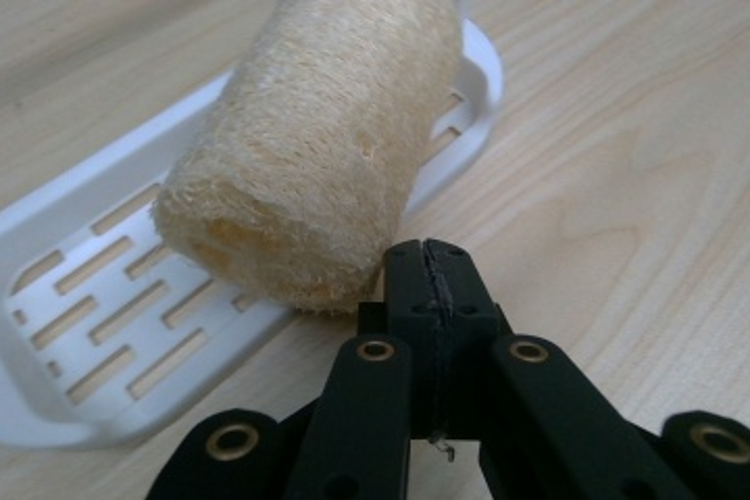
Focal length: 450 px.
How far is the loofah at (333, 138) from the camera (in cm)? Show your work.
Actual span ≈ 4.7 cm
Opposite edges: (224, 91), (416, 174)
Span in pixels = √((416 − 224)² + (174 − 91)²) = 209 px
Distance = focal length × actual span / span in pixels = 450 × 4.7 / 209 = 10.1 cm
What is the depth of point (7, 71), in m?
0.152
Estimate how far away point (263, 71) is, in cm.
9.5
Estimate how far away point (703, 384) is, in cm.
11.7
